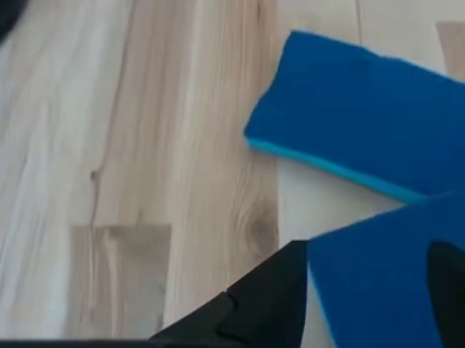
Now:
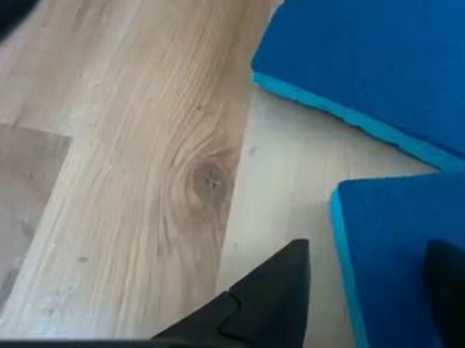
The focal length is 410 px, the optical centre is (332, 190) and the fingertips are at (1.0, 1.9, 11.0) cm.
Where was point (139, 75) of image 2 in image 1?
[202, 168]
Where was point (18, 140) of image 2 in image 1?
[142, 234]
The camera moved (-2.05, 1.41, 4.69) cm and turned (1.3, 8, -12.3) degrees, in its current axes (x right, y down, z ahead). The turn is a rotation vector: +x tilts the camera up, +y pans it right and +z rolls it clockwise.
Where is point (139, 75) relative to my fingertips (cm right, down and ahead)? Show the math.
Match in image 1: (202, 168)
Lens distortion: small
Without the rotation = (202, 168) rotated by (-1.3, -8, 12.3) degrees = (144, 141)
Disparity in y = 141 − 75 = 66 px
Pixels from centre = 141 − 190 = -49 px
Depth = (focal length × move down − pixels from centre × move ahead) ÷ disparity = (410 × 1.41 − (-49) × 4.69) ÷ 66 = (578.1 − (-229.81)) ÷ 66 = 807.91 ÷ 66 = 12.2 cm
Right of the camera = (x − centre x) × depth ÷ focal length = (139 − 332) × 12.2 ÷ 410 = -5.7 cm
Down from the camera = (y − centre y) × depth ÷ focal length = (75 − 190) × 12.2 ÷ 410 = -3.4 cm
Offset = (right, down, depth) − fingertips = (-5.7, -3.4, 12.2) − (1.0, 1.9, 11.0) = (-6.7, -5.3, 1.2) cm
Between the fingers? no
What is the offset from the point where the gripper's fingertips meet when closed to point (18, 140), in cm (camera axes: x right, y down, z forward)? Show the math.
Match in image 1: (142, 234)
Lens distortion: small
Without the rotation = (142, 234) rotated by (-1.3, -8, 12.3) degrees = (60, 196)
Disparity in y = 196 − 140 = 56 px
Pixels from centre = 196 − 190 = 6 px
Depth = (focal length × move down − pixels from centre × move ahead) ÷ disparity = (410 × 1.41 − 6 × 4.69) ÷ 56 = (578.1 − 28.14) ÷ 56 = 549.96 ÷ 56 = 9.8 cm
Right of the camera ≈ -7.7 cm
Down from the camera ≈ -1.2 cm
Offset = (right, down, depth) − fingertips = (-7.7, -1.2, 9.8) − (1.0, 1.9, 11.0) = (-8.7, -3.1, -1.2) cm
Between the fingers? no
